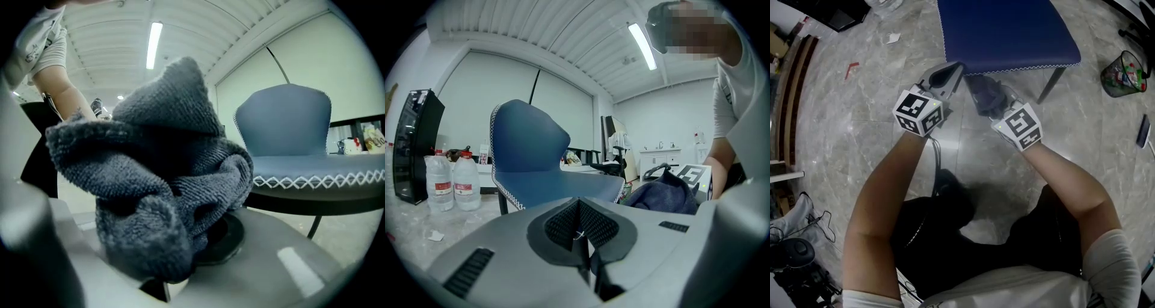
Between the spot at pixel column 635, row 128 and the spot at pixel column 589, row 76, the one lying at greater depth is the spot at pixel column 635, row 128.
The camera sees the spot at pixel column 642, row 151 at a depth of 2.03 metres.
The estimated depth of the spot at pixel column 549, row 137 from the camera is 0.54 metres.
The spot at pixel column 611, row 100 has a depth from the camera of 3.06 metres.
The direct distance between the spot at pixel column 549, row 137 and the spot at pixel column 636, row 170 works out to 2.93 metres.
Of the spot at pixel column 605, row 166 and the spot at pixel column 636, row 170, nearest the camera position is the spot at pixel column 605, row 166.
The estimated distance from the spot at pixel column 605, row 166 to the spot at pixel column 635, row 128 is 2.11 metres.
